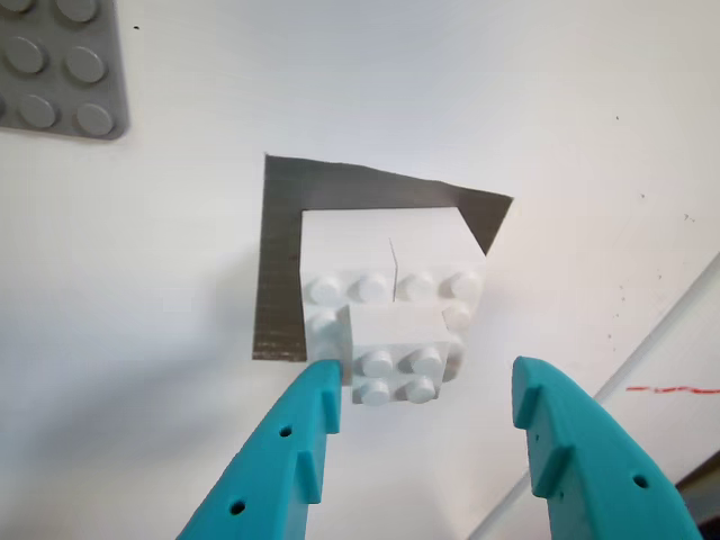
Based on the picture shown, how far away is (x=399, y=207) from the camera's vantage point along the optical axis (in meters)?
0.08
